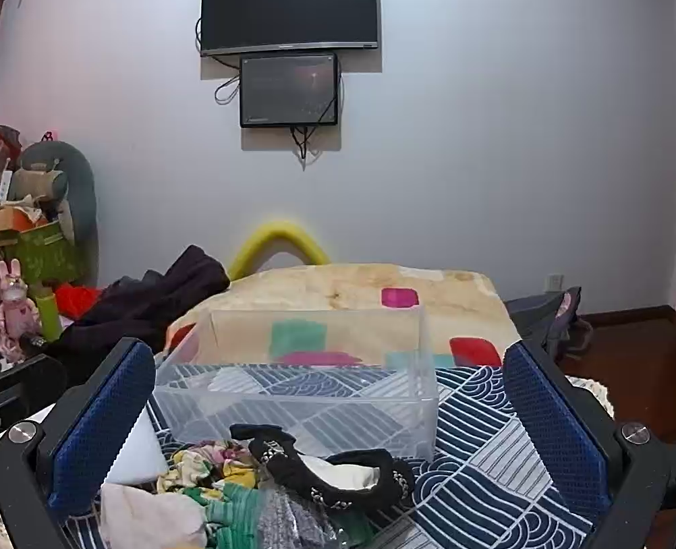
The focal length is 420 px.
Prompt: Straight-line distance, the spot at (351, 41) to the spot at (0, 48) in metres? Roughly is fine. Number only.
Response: 1.9

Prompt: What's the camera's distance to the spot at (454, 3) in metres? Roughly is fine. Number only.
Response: 1.4

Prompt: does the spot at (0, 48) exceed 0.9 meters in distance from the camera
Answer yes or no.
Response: yes

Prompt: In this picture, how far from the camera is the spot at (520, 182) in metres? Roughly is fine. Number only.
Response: 1.7

